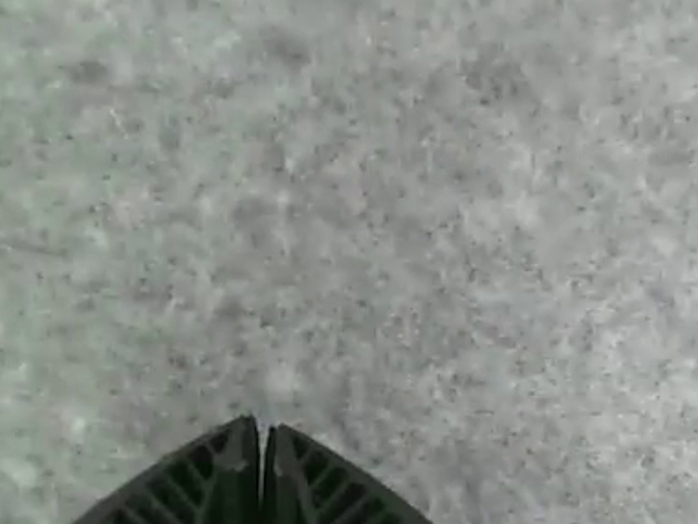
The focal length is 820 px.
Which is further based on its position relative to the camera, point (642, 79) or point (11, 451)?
point (642, 79)

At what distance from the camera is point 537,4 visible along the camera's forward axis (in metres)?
0.152

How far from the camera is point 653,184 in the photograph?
0.149m

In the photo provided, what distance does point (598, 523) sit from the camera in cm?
13.7

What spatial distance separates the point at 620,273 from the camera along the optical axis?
0.145 metres

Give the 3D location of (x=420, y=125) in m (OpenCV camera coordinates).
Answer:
(0.012, -0.023, 0.145)

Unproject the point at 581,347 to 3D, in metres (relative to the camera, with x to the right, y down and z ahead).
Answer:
(0.040, 0.015, 0.142)

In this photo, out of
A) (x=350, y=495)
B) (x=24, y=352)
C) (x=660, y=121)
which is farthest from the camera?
(x=660, y=121)

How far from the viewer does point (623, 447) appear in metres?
0.140

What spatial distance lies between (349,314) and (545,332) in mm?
34

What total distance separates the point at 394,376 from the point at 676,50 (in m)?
0.078

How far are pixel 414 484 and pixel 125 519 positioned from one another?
51 mm

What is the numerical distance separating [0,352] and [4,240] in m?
0.018

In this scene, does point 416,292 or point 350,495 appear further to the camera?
point 416,292

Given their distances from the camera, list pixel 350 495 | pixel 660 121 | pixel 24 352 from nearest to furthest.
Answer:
pixel 350 495 < pixel 24 352 < pixel 660 121

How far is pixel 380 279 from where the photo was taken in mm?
139

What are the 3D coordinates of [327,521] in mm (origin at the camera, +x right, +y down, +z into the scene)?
(-3, 34, 106)

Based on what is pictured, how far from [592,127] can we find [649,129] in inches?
0.41

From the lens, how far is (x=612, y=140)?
0.149 m

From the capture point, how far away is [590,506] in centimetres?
13.7

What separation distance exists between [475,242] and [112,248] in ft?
0.199

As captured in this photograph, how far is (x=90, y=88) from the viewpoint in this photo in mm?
138

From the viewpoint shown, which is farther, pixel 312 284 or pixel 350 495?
pixel 312 284
